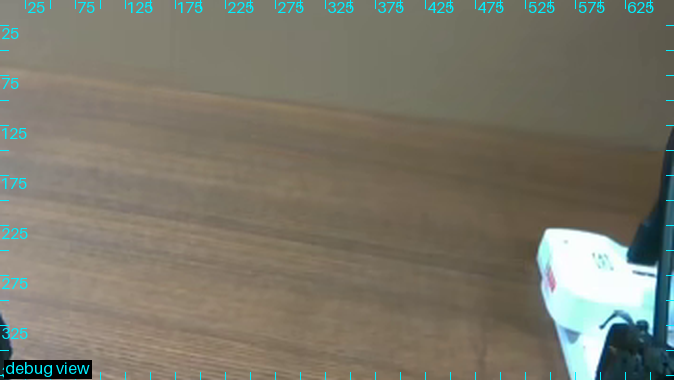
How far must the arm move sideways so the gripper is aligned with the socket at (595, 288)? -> Right by 15.2cm
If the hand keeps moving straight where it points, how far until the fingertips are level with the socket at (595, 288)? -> 18.8cm
